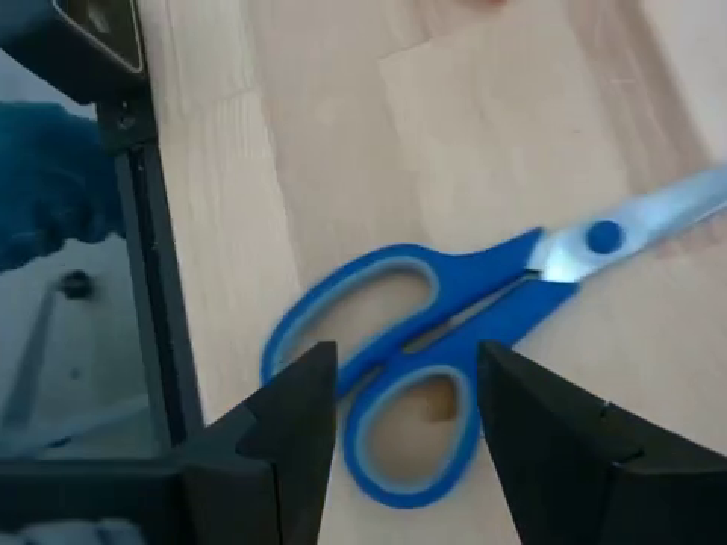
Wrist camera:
the blue scissors at column 479, row 327 observed depth ... 14.8 centimeters.
more distant: the surface at column 573, row 24 or the surface at column 636, row 411 ... The surface at column 573, row 24.
range to the surface at column 447, row 309 ... 15.2 centimeters.
nearer to lens (the surface at column 470, row 394 / the surface at column 161, row 49) ... The surface at column 470, row 394.
depth at the surface at column 609, row 380 ... 15.0 centimeters.
depth at the surface at column 0, row 24 ... 15.2 centimeters.
